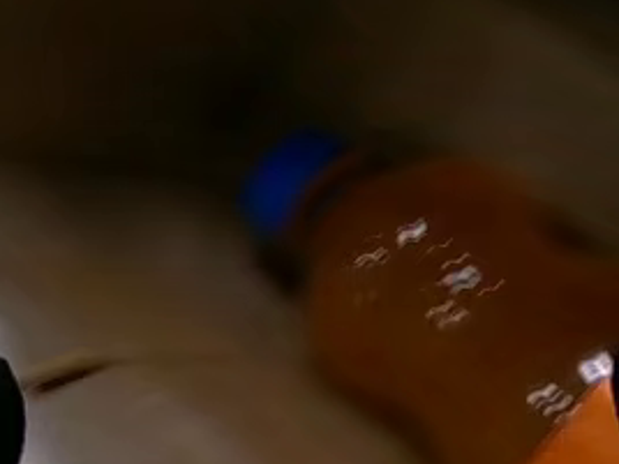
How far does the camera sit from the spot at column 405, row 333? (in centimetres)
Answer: 17.6cm
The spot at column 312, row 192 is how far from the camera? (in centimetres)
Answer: 19.5cm
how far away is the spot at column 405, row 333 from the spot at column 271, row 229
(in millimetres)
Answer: 39mm
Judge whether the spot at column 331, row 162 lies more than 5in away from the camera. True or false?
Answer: true
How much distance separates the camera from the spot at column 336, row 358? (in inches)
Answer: 7.1in
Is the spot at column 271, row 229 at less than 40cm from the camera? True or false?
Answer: true
